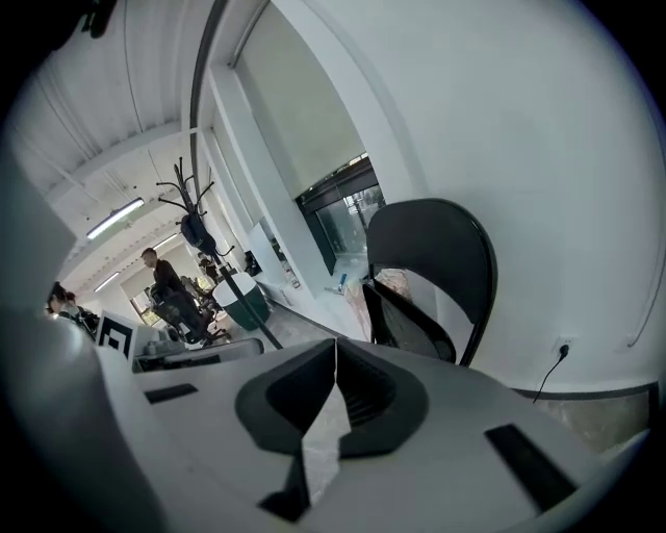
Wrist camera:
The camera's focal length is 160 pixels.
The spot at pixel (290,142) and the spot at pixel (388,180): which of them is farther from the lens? spot at pixel (290,142)
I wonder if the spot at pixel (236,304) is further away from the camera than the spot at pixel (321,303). yes
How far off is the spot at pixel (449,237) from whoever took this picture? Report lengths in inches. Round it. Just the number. 10
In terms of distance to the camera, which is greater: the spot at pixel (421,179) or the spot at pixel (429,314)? spot at pixel (429,314)
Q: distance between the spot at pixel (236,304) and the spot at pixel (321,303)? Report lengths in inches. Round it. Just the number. 52
